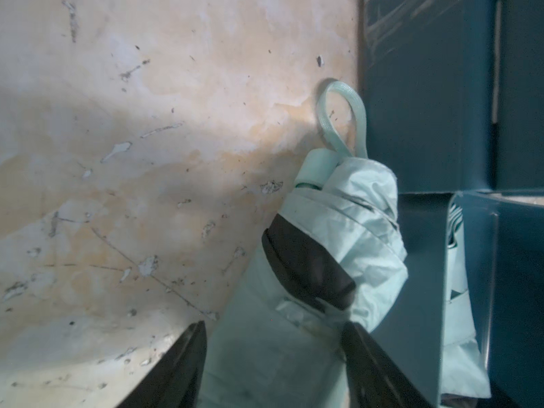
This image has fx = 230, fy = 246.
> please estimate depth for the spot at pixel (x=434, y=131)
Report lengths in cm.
It's 10.9 centimeters away.
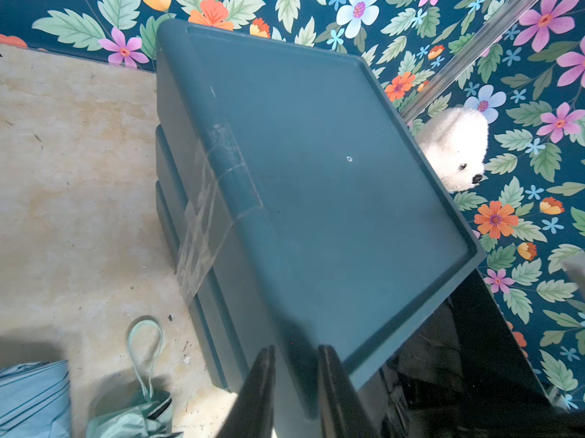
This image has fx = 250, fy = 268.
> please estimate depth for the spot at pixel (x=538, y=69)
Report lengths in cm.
It's 51.5 centimeters away.
